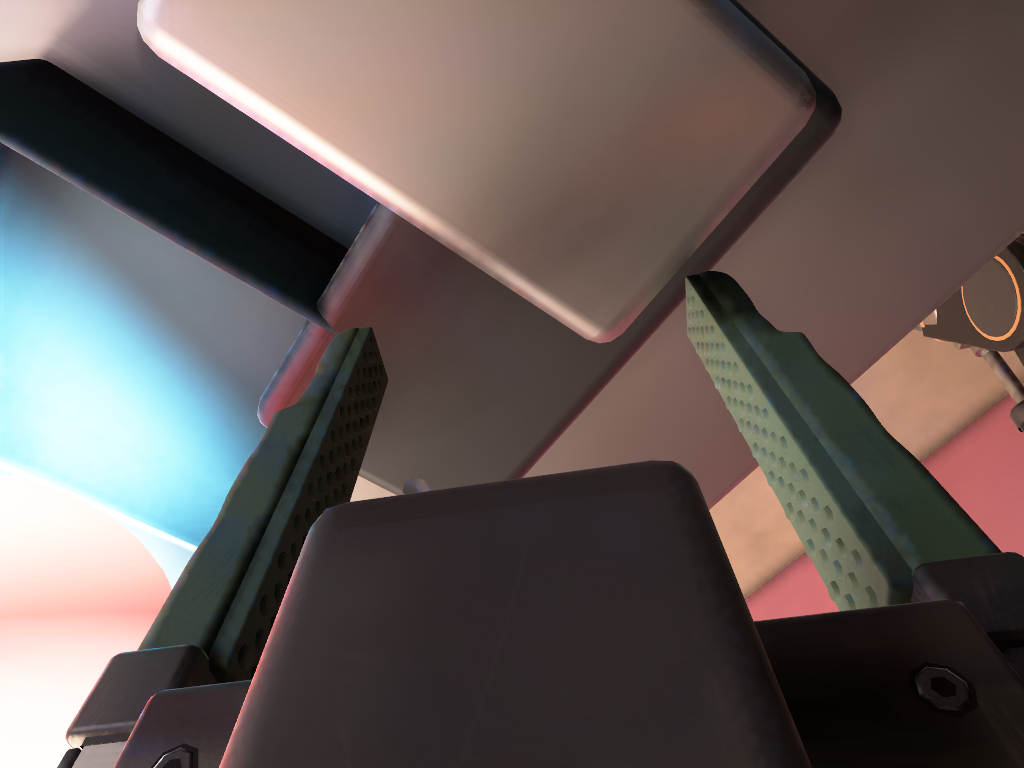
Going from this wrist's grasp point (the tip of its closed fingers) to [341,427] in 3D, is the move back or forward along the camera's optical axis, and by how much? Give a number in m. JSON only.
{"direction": "back", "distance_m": 0.036}

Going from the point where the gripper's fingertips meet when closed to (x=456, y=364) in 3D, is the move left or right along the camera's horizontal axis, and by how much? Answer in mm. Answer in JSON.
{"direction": "left", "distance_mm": 22}

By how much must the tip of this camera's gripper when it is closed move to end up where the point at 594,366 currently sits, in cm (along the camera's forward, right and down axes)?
(2.9, 2.1, 0.9)

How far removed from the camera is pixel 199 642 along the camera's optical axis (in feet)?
0.27

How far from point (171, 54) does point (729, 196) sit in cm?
9.5

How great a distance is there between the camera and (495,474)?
21.9 cm

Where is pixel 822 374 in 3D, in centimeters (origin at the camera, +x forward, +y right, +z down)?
(11.2, 5.4, -0.2)

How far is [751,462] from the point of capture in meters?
0.29

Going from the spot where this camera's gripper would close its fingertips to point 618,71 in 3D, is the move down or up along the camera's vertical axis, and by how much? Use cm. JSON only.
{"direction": "up", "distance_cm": 3.6}

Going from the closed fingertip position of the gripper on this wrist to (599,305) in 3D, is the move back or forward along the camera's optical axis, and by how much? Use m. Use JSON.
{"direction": "back", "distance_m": 0.046}

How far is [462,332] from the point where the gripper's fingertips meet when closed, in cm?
3.1

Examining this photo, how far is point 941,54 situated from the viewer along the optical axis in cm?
20.8

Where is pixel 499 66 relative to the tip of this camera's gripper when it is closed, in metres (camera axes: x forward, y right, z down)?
(-0.067, -0.007, -0.036)

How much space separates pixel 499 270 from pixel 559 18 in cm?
4.2

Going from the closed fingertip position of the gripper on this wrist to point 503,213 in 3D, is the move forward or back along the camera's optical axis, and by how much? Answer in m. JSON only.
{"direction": "back", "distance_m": 0.055}

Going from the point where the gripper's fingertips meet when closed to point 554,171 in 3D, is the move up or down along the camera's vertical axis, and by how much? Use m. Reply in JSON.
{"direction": "up", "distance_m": 0.022}

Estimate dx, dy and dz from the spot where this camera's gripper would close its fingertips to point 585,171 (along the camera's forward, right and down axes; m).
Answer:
(-0.058, 0.008, -0.022)

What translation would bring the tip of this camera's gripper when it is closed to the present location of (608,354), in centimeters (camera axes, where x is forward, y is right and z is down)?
(2.7, 2.5, 0.5)

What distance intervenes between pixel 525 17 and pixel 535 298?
4.7 cm

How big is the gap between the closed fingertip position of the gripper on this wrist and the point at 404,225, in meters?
0.04
